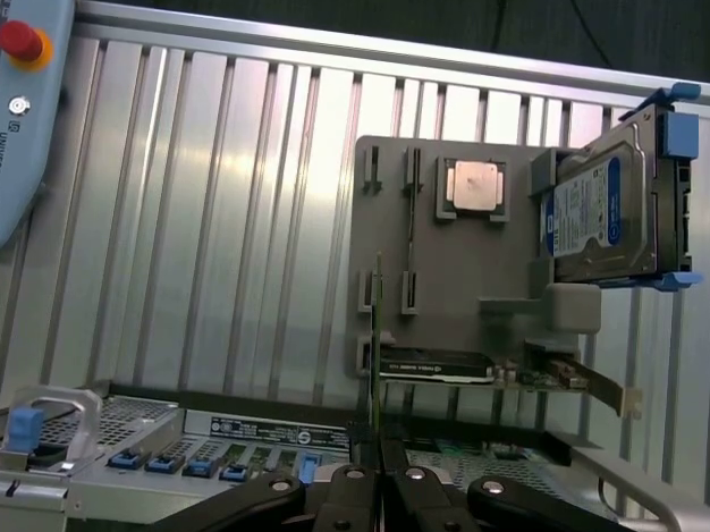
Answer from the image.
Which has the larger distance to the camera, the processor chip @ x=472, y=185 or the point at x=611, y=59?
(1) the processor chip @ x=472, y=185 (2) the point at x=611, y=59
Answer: 2
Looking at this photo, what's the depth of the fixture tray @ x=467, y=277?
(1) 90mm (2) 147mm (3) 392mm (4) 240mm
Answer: 3
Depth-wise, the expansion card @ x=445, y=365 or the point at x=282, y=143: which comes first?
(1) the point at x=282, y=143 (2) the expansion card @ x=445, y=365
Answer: 2
